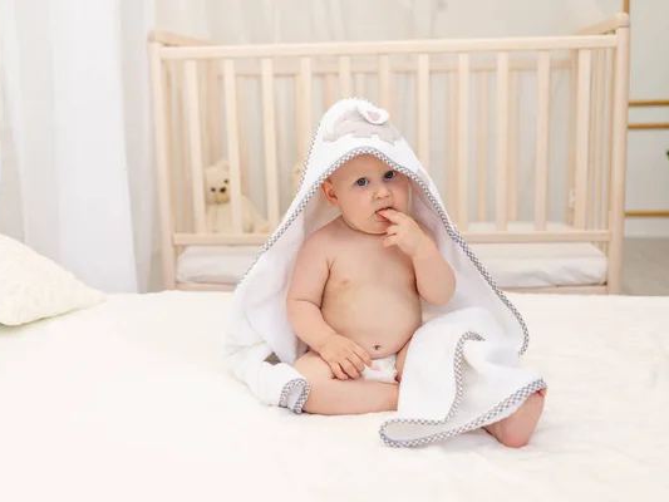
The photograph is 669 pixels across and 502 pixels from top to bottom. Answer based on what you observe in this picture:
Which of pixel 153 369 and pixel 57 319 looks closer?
pixel 153 369

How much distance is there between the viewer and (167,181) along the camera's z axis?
2075mm

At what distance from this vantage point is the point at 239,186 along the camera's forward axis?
2115 millimetres

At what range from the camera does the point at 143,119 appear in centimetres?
209

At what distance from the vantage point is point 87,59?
176cm

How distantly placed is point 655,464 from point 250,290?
0.59 metres

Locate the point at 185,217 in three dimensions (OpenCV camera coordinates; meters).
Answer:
(-0.52, -0.12, 2.62)

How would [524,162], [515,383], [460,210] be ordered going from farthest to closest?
[524,162] > [460,210] > [515,383]

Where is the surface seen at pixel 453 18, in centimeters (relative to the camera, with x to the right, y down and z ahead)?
(50, -97, 316)

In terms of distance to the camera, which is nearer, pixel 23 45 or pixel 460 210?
pixel 23 45

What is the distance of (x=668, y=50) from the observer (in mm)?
3584

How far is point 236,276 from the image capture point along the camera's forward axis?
2.10 meters

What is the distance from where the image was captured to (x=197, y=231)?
84.1 inches

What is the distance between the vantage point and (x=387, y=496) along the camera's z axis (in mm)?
691

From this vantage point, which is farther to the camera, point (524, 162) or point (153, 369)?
point (524, 162)

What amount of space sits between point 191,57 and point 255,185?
87cm

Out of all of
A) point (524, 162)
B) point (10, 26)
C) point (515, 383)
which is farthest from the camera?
point (524, 162)

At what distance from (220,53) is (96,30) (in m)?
0.36

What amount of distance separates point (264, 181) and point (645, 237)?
1.96 metres

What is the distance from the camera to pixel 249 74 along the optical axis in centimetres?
282

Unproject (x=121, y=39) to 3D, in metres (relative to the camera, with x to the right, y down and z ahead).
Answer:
(-0.57, -0.56, 2.00)

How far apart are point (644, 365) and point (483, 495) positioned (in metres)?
0.48

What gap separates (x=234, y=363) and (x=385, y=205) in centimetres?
31
